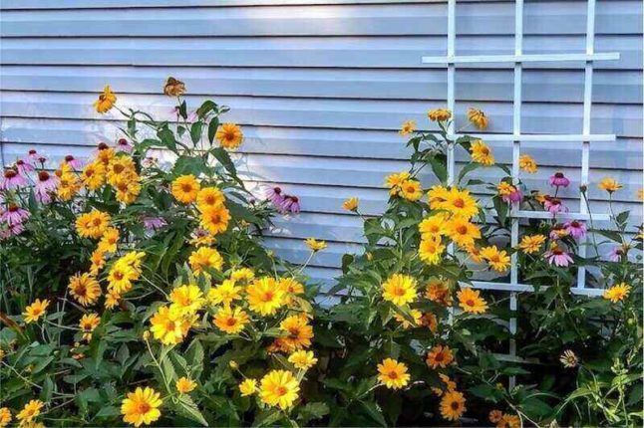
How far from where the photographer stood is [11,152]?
9.40 ft

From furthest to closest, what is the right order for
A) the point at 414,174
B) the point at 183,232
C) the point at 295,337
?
the point at 414,174 → the point at 183,232 → the point at 295,337

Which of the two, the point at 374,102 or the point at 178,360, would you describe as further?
the point at 374,102

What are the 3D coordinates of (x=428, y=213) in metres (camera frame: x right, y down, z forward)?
(0.29, 0.00, 1.98)

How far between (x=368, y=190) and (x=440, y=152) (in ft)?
0.96

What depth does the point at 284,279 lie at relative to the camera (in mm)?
1612

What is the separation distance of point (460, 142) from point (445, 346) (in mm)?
636

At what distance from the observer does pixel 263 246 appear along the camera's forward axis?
2564 millimetres

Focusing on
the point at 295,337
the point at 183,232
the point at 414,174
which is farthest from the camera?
the point at 414,174

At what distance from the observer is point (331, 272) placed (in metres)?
2.55

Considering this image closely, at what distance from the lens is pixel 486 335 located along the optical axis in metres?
2.14

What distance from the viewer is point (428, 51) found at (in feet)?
7.52

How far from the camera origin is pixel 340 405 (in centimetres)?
178

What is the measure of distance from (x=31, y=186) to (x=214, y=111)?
2.17 feet

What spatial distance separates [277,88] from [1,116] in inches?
46.0

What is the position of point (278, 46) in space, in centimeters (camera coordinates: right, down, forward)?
(-15, -56, 244)

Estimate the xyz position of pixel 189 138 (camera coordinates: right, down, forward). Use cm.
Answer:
(-48, -27, 262)

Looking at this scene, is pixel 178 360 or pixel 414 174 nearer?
pixel 178 360

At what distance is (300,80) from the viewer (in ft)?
8.01

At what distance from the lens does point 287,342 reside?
5.16 ft

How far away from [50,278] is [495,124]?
149 centimetres

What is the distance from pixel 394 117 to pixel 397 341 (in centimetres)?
88
